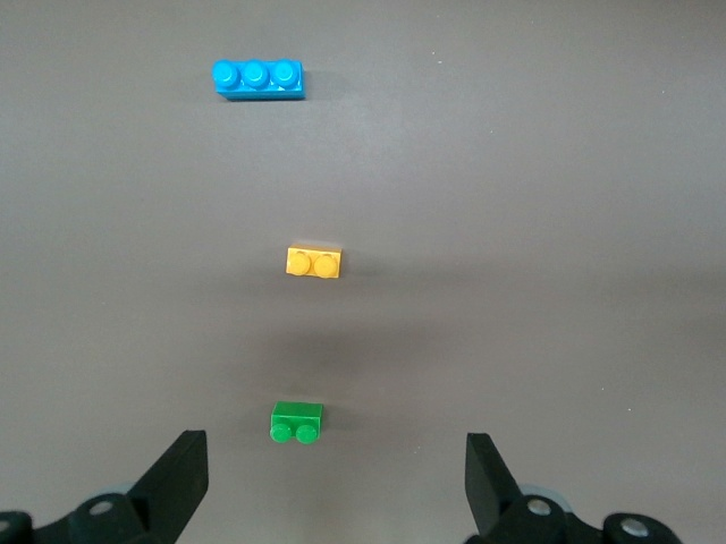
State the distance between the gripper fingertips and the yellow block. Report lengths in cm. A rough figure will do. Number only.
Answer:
37
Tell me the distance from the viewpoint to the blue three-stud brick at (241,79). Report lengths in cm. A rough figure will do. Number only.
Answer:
47
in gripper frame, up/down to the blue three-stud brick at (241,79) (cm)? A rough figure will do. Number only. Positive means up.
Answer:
+25
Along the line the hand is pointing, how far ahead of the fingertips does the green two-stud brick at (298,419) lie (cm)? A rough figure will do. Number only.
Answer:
39
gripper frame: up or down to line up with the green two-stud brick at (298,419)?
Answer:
down
